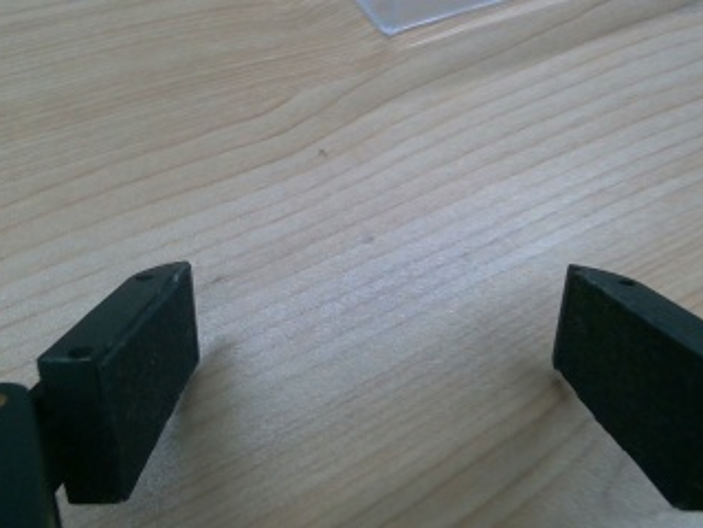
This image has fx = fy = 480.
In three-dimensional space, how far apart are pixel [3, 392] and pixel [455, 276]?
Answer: 13 cm
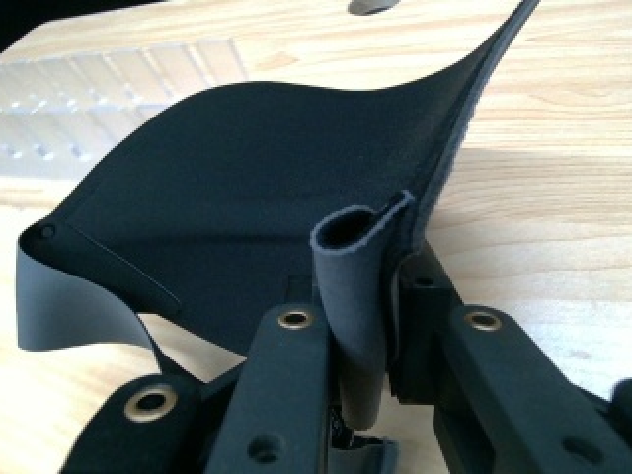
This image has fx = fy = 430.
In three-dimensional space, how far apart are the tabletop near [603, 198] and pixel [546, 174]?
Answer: 3 cm
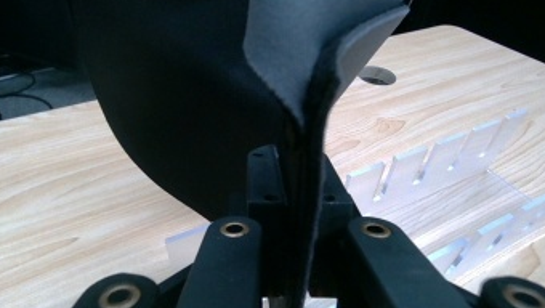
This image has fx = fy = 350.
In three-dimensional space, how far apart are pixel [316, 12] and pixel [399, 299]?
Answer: 5 cm
